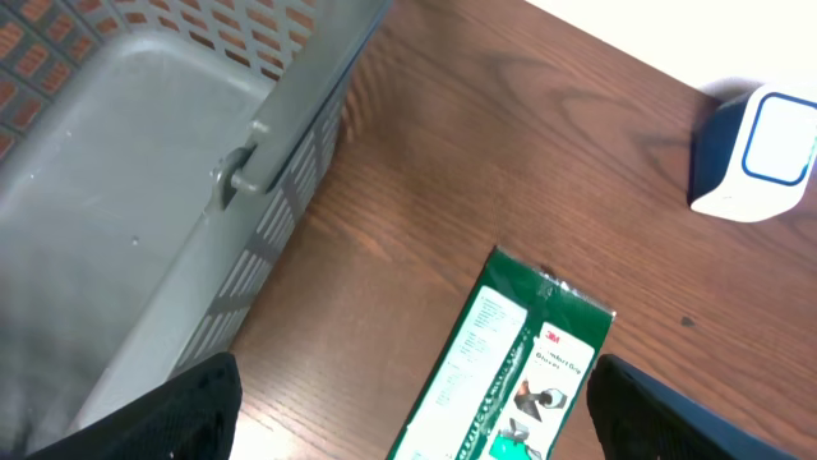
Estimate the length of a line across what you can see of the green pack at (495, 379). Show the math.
Real span ≈ 13.5 cm
Edge pixels: (441, 352), (567, 416)
Apparent span = sqrt((567 - 441)^2 + (416 - 352)^2) = 141 px
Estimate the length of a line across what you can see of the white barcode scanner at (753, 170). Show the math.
Real span ≈ 13.7 cm
Edge pixels: (753, 92), (753, 221)
Apparent span = 221 - 92 = 129 px
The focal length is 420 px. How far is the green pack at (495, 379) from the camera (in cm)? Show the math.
Distance from the camera = focal length * real span / apparent span = 420 * 13.5 / 141 = 40.2 cm
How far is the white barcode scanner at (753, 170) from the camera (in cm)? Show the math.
Distance from the camera = focal length * real span / apparent span = 420 * 13.7 / 129 = 44.6 cm
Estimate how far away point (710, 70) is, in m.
0.476
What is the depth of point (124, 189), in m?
0.361
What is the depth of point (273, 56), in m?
0.360
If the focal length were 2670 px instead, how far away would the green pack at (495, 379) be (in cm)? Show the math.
Distance from the camera = focal length * real span / apparent span = 2670 * 13.5 / 141 = 255.6 cm
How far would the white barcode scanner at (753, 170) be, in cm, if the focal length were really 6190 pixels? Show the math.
Distance from the camera = focal length * real span / apparent span = 6190 * 13.7 / 129 = 657.4 cm
